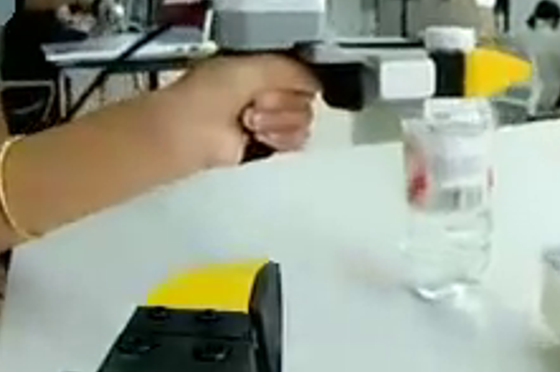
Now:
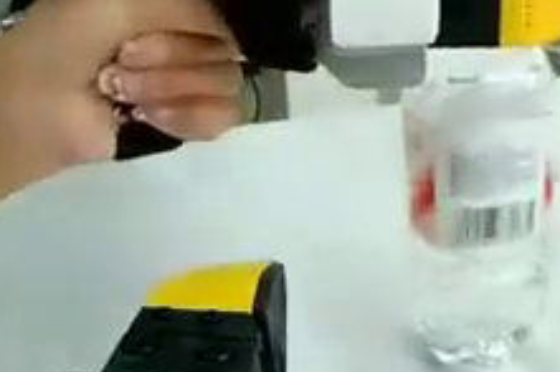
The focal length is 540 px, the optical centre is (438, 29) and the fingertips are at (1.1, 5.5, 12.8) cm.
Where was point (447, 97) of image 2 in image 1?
[431, 124]
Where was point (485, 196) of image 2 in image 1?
[452, 181]
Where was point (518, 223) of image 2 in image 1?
[472, 200]
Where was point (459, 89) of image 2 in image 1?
[439, 120]
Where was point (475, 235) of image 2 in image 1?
[446, 206]
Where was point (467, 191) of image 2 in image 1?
[443, 179]
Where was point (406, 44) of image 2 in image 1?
[418, 97]
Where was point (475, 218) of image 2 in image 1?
[446, 196]
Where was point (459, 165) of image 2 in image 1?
[440, 164]
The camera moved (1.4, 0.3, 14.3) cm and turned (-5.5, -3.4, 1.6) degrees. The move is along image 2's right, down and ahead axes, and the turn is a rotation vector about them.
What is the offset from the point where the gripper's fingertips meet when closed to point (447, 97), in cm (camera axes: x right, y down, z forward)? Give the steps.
Match in image 1: (431, 124)
Lens distortion: too large to triangulate
Depth by eye ≈ 18.5 cm
Right of the camera = (x − centre x) × depth ÷ focal length = (447 − 438) × 18.5 ÷ 540 = 0.3 cm
Down from the camera = (y − centre y) × depth ÷ focal length = (97 − 29) × 18.5 ÷ 540 = 2.3 cm
From the fingertips = (right, down, depth) − fingertips = (0.3, 2.3, 18.5) − (1.1, 5.5, 12.8) = (-0.8, -3.2, 5.7) cm
Between the fingers? no
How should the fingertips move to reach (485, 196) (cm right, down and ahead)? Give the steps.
Match in image 1: (452, 181)
Lens distortion: small
Corrected for the turn = (452, 181) rotated by (5.5, 3.4, -1.6) degrees = (487, 126)
Shift in y = 126 − 196 = -70 px
Pixels from centre = 126 − 29 = 97 px
Depth = (focal length × move down − pixels from centre × move ahead) ÷ shift = (540 × 0.3 − 97 × 14.3) ÷ (-70) = (162 − 1387.1) ÷ (-70) = -1225.1 ÷ (-70) = 17.5 cm
Right of the camera ≈ 1.6 cm
Down from the camera ≈ 5.6 cm
From the fingertips = (right, down, depth) − fingertips = (1.6, 5.6, 17.5) − (1.1, 5.5, 12.8) = (0.5, 0.1, 4.7) cm
Between the fingers? no
